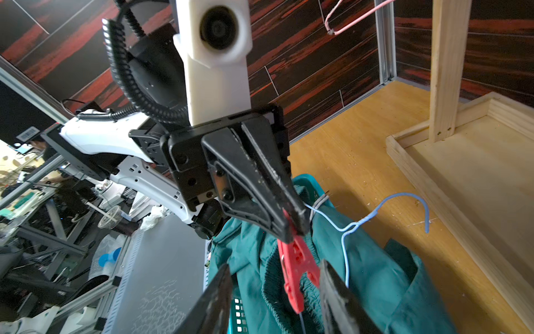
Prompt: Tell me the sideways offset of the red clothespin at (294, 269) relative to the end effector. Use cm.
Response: Close to 1.4 cm right.

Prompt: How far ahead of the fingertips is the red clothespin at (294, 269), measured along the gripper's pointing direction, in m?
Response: Estimated 0.010 m.

